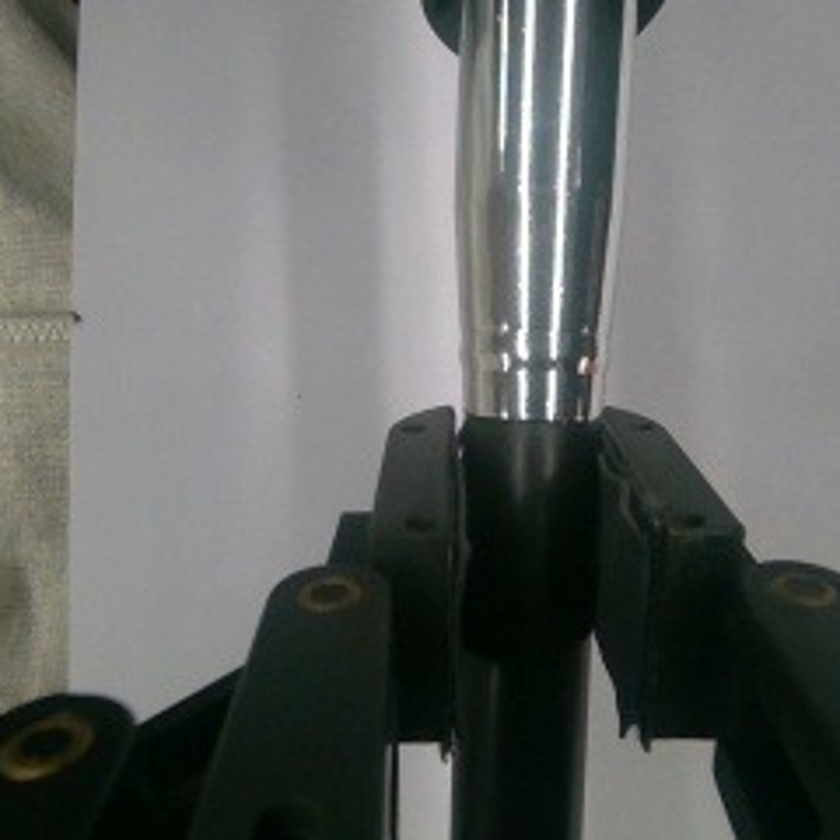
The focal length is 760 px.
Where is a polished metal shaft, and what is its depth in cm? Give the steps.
Position in the image: (544, 47)
Endpoints: (460, 210), (617, 210)
Size in the image = 617 - 460 = 157 px
Real size: about 1.8 cm
Distance from the camera = focal length * real size / size in the image = 760 * 1.8 / 157 = 8.7 cm
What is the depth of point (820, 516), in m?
0.17
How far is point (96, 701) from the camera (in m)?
0.06
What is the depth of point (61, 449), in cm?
22.0
